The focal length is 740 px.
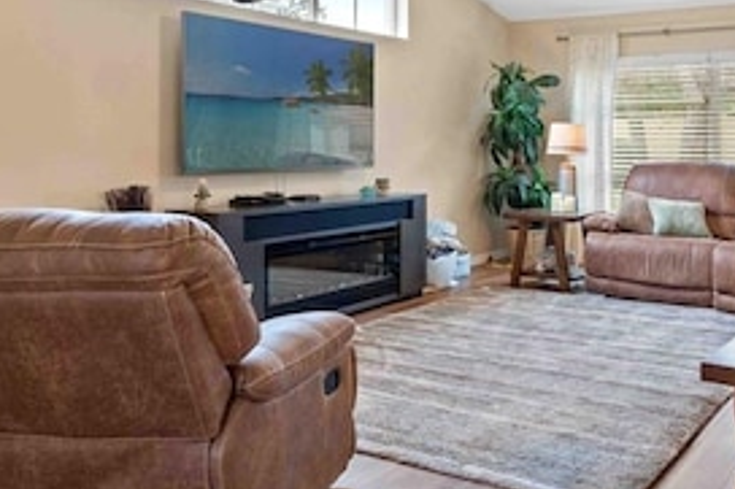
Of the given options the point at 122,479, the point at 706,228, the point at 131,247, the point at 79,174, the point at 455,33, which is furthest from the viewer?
the point at 455,33

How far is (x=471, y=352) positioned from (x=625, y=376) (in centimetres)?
89

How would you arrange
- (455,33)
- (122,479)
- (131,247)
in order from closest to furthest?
(131,247), (122,479), (455,33)

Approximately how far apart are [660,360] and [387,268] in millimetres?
2418

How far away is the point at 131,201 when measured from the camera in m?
4.45

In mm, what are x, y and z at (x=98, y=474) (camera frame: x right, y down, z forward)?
(-627, 562, 2146)

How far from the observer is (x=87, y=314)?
188 cm

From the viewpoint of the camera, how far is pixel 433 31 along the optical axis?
21.2 ft

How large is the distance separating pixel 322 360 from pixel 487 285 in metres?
3.92

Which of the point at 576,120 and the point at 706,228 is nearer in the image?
the point at 706,228

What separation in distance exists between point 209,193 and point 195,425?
3079 mm

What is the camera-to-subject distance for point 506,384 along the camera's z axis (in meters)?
3.47

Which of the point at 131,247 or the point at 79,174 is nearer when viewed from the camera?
the point at 131,247

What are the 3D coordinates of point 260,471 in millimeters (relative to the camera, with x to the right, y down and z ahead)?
(-245, 587, 2142)

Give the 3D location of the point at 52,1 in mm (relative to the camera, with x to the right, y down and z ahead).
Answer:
(-1536, -1273, 4238)

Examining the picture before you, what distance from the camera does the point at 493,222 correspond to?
7.31 metres

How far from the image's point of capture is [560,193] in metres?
6.34

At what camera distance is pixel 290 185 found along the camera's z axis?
5.52m

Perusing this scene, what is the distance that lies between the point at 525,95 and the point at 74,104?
381 centimetres

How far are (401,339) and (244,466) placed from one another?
2.42 m

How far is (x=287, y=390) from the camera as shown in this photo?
2164 mm

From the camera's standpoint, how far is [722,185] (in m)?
5.38
